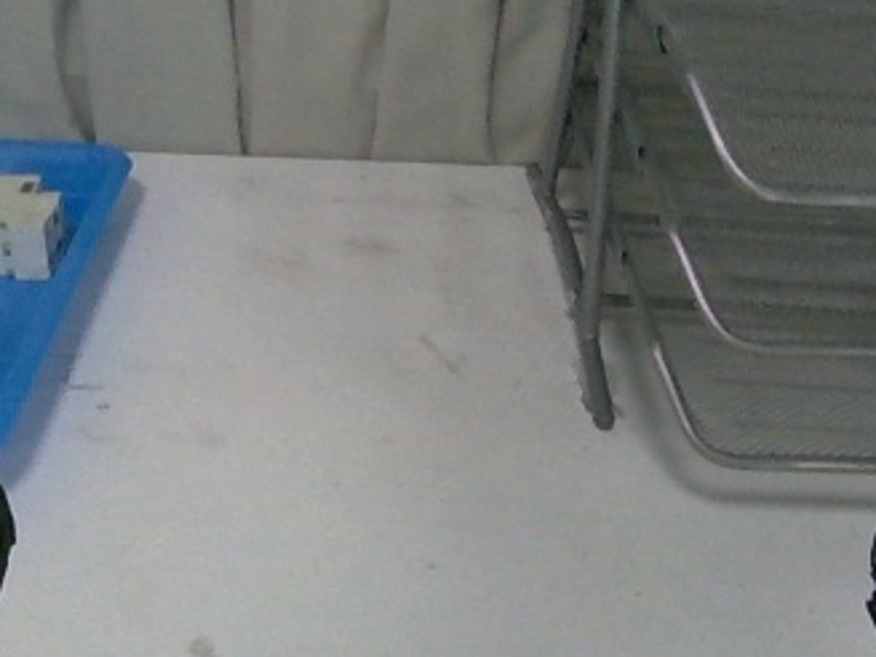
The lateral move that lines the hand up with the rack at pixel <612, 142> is 0.131 meters to the right.
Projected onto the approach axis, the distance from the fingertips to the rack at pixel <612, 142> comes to 0.400 meters.
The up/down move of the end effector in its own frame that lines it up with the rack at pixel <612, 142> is 0.140 meters down.
